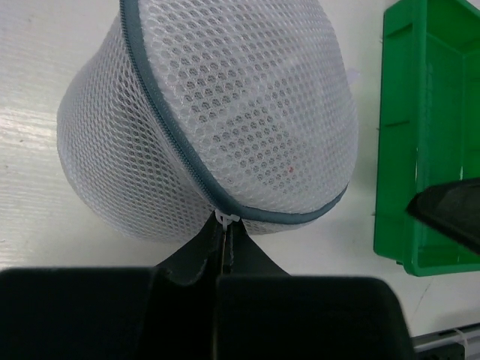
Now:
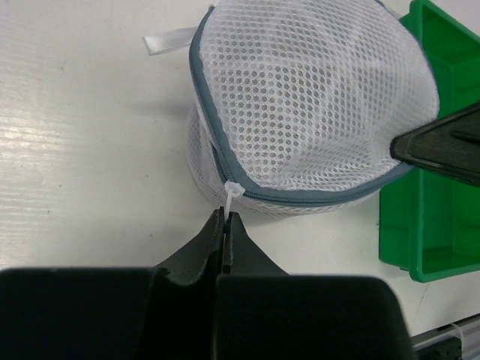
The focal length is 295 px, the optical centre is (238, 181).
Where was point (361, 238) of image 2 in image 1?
[355, 228]
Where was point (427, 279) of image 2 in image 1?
[424, 273]
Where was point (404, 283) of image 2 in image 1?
[403, 281]
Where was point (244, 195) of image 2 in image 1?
moved
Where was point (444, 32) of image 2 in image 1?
[454, 14]
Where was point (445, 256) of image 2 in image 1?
[448, 254]
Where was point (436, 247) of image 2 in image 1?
[440, 245]
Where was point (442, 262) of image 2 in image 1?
[444, 259]
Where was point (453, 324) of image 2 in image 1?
[456, 329]
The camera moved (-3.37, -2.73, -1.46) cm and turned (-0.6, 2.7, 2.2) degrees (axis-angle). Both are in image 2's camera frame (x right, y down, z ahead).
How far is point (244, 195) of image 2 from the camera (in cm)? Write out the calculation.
In image 1: it moved, so can't triangulate
Depth by eye ≈ 13.7 cm
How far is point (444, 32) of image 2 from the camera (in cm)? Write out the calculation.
In image 1: (454, 14)
Lens distortion: small
Corrected for the turn = (454, 14) rotated by (0.6, -2.7, -2.2) degrees = (428, 8)
Disparity in y = 8 − 32 = -24 px
Pixels from centre = 8 − 181 = -173 px
Depth = (focal length × move down − pixels from centre × move ahead) / disparity = (295 × (-2.73) − (-173) × (-1.46)) / (-24) = (-805.35 − 252.58) / (-24) = -1057.93 / (-24) = 44.1 cm
